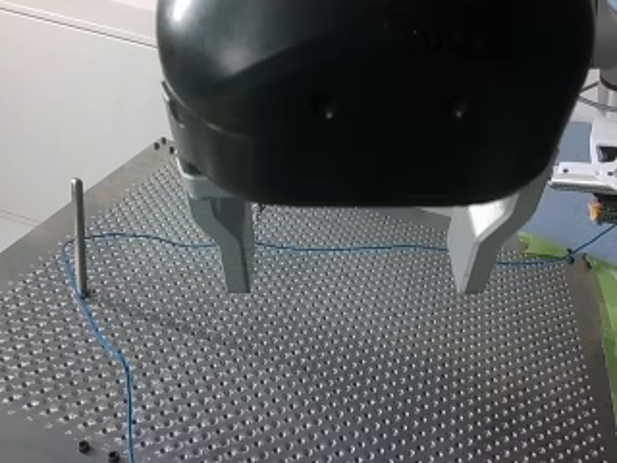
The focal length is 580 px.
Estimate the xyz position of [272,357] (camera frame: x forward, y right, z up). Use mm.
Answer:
(680, -42, -148)

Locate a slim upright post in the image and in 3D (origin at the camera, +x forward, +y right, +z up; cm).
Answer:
[78, 236], at (66.8, -26.1, -0.6)

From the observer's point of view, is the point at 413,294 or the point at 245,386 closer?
the point at 245,386

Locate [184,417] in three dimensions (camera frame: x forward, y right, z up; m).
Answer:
(0.586, -0.125, -0.188)

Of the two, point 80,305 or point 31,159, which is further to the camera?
point 31,159

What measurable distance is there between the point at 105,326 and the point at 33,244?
193 millimetres

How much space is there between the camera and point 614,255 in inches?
42.03

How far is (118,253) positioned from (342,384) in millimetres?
358

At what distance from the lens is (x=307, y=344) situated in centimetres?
71.0

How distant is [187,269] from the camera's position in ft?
2.614

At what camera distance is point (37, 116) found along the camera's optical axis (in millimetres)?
1740

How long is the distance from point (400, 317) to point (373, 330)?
0.178 ft

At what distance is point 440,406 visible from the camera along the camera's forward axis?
0.663 meters

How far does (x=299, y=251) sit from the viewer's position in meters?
0.883

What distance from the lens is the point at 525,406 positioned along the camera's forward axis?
0.687 metres

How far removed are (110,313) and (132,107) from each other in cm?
107.1

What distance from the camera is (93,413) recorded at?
57.2 cm

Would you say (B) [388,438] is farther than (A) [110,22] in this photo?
No
